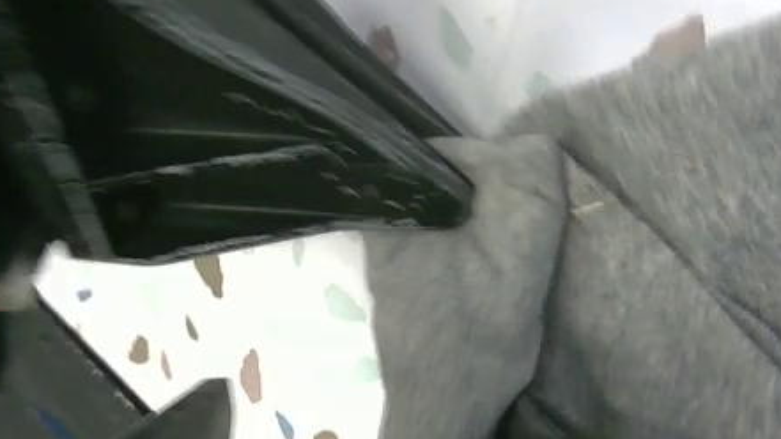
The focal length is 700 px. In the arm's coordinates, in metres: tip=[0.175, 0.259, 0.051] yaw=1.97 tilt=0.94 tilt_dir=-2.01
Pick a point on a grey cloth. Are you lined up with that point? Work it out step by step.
Grey cloth: pixel (680, 266)
Going straight down, the gripper lands at: (378, 383)
Gap right in the image ≈ 0.052 m
Gap up in the image ≈ 0.029 m
Image right, in the arm's axes = (cos(yaw), sin(yaw)) = (cos(1.97), sin(1.97)) = (-0.389, 0.921)
Image up, in the arm's axes = (-sin(yaw), cos(yaw)) = (-0.921, -0.389)
Move = gap right × image right + gap up × image up = 0.052 × (-0.389, 0.921) + 0.029 × (-0.921, -0.389) = (-0.047, 0.037) m
Goal = tip + move = (0.175, 0.259) + (-0.047, 0.037) = (0.128, 0.296) m
Distance to move = √((-0.047)² + 0.037²) = 0.060 m
Lined up (within 0.02 m)? 0.060 ≥ 0.02, so no
